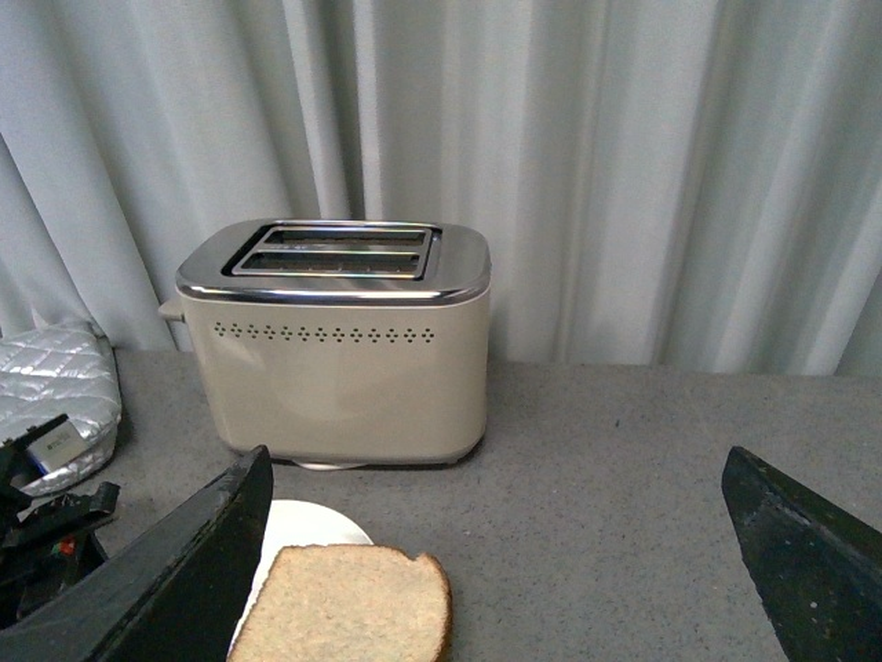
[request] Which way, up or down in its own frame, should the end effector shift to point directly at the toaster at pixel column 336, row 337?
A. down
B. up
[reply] A. down
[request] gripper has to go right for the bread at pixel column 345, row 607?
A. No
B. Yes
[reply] A. No
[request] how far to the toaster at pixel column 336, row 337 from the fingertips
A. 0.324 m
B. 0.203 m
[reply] A. 0.324 m
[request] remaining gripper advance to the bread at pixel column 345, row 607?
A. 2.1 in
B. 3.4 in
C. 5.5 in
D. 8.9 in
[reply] C. 5.5 in
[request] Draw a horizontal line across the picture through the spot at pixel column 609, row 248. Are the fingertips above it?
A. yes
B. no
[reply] B. no
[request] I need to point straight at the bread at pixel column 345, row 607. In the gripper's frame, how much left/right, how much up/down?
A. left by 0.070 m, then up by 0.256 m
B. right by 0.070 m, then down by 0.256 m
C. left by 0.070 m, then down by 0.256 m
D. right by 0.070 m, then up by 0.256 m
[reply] C. left by 0.070 m, then down by 0.256 m
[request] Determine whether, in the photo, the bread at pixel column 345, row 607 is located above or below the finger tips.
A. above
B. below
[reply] B. below
